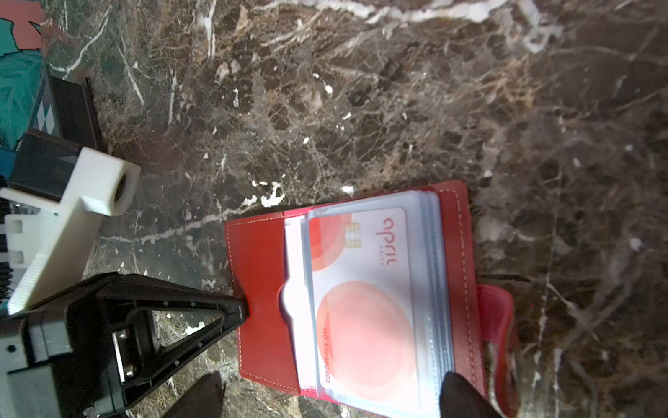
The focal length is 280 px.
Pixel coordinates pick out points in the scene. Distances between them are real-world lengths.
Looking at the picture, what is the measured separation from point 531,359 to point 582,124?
8.4 cm

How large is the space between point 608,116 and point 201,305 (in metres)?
0.213

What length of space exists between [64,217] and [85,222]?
1.3cm

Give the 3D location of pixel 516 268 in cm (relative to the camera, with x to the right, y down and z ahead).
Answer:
(7.2, 2.2, 11.2)

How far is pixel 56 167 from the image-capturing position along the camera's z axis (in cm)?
14.4

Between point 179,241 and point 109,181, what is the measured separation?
10.3cm

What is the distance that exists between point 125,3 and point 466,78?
35.5 centimetres

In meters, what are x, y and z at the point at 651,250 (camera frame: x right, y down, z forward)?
(0.103, 0.013, 0.093)

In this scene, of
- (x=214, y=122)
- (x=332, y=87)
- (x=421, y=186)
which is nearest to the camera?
(x=421, y=186)

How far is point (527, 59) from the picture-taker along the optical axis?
0.113 metres

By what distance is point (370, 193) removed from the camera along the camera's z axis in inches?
5.78

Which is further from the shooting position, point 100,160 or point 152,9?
point 152,9

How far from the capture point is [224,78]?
212 mm

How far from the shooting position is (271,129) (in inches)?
7.32

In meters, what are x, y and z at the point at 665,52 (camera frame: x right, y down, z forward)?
(0.104, -0.046, 0.093)

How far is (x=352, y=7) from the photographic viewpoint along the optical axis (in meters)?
0.155

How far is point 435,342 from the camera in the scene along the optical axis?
116mm

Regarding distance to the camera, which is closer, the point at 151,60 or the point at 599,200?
the point at 599,200

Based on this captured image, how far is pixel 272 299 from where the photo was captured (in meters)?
0.173

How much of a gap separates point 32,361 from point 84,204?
73 millimetres

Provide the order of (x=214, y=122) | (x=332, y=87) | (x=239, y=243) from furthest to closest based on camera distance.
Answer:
(x=214, y=122) > (x=239, y=243) > (x=332, y=87)

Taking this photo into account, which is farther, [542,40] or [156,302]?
[156,302]

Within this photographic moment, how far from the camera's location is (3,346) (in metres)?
0.112
